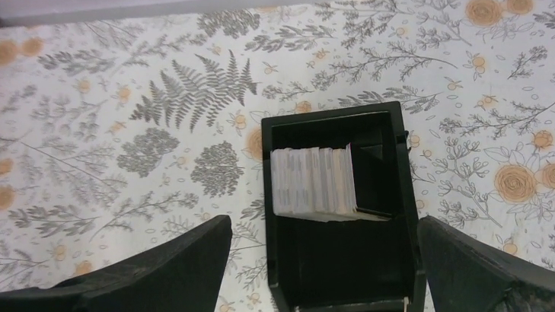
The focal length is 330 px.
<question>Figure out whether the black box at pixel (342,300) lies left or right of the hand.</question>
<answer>right</answer>
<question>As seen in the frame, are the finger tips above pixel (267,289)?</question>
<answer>yes</answer>
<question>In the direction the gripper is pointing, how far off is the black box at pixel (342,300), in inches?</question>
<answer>0.8</answer>
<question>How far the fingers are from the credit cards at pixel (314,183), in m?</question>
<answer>0.116</answer>
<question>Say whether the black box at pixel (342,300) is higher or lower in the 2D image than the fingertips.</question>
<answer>lower</answer>
